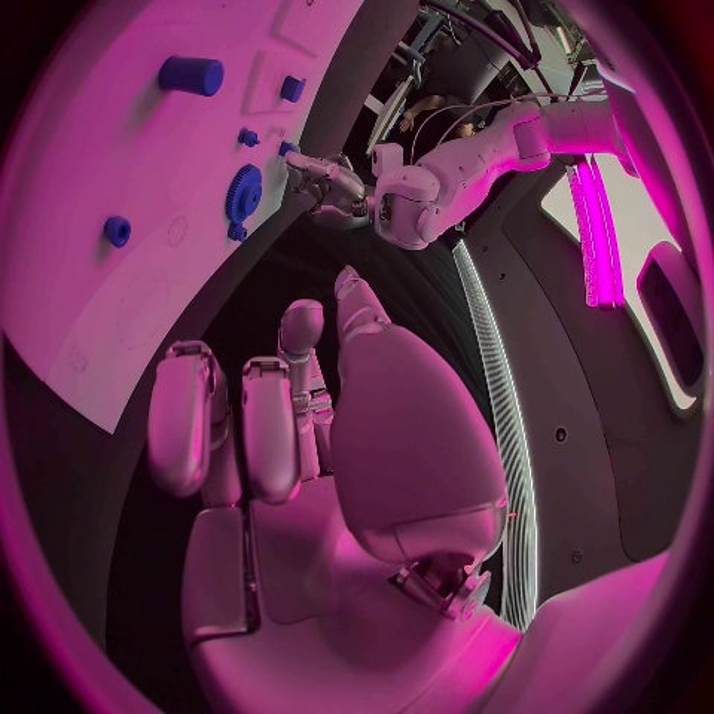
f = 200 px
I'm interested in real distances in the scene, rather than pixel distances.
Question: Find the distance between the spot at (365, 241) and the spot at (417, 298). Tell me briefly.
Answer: Approximately 456 millimeters.

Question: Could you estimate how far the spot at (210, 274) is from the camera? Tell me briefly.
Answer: 216 millimeters or so.

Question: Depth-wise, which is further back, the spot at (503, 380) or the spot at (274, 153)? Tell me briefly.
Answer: The spot at (503, 380) lies farther out.

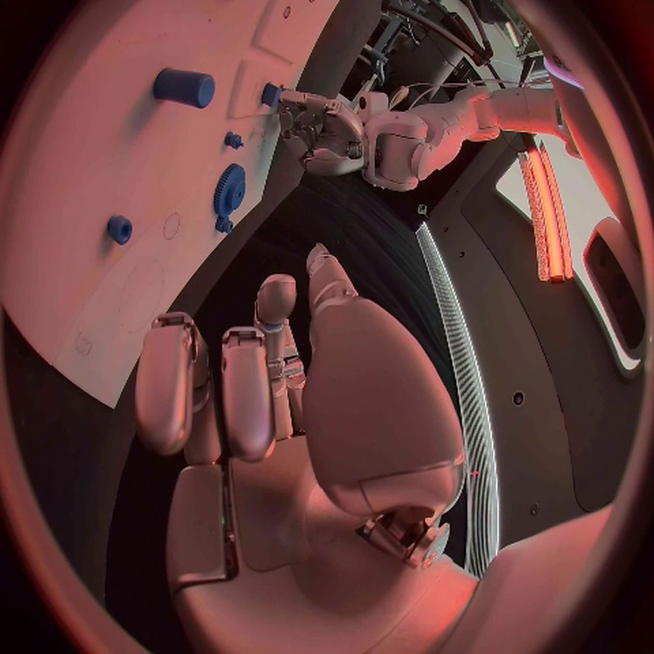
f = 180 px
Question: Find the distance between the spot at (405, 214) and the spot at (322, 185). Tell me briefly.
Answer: Approximately 1770 millimeters.

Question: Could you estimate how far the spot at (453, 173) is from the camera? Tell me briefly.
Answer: 2071 millimeters or so.

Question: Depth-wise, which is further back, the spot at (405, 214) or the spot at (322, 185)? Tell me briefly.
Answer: The spot at (405, 214) lies farther out.

